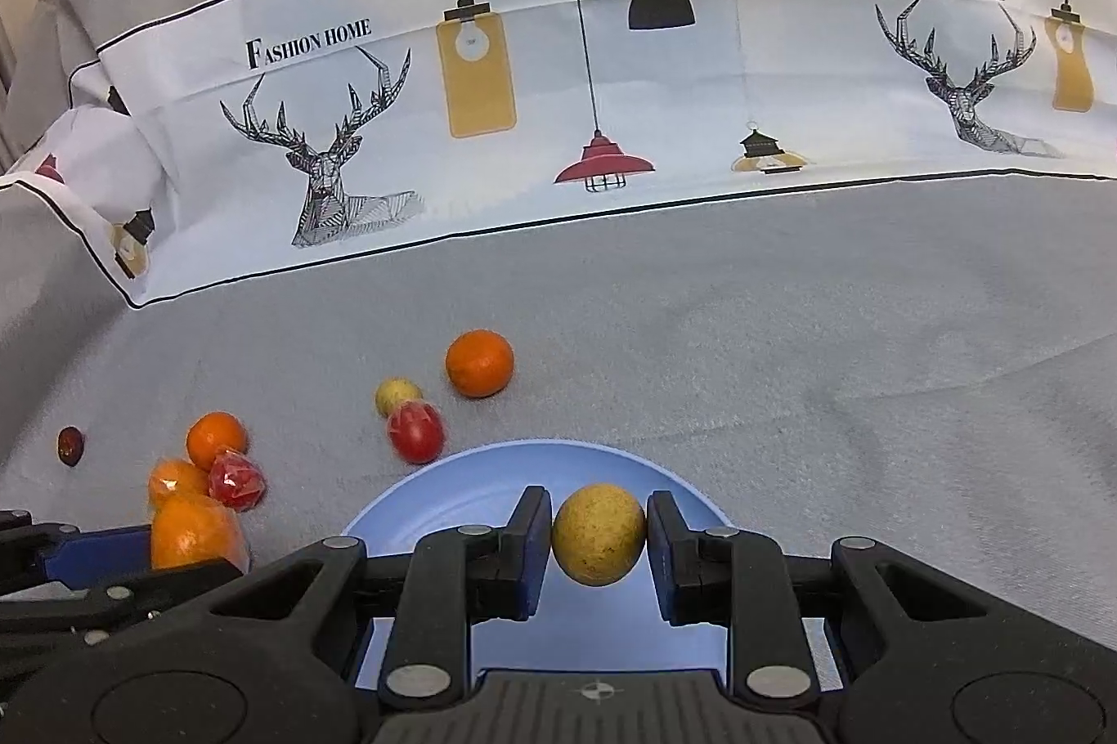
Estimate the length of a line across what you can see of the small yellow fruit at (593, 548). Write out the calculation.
Real size ~ 2.3 cm
Edge pixels: (582, 583), (614, 486)
Size in pixels = sqrt((614 - 582)**2 + (583 - 486)**2) = 102 px
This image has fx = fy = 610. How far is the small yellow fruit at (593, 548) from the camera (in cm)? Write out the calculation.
Depth = focal length * real size / size in pixels = 610 * 2.3 / 102 = 13.8 cm
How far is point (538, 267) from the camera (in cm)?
42.0
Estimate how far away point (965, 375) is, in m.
0.310
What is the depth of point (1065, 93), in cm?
47.2
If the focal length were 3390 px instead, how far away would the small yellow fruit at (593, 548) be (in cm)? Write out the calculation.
Depth = focal length * real size / size in pixels = 3390 * 2.3 / 102 = 76.4 cm
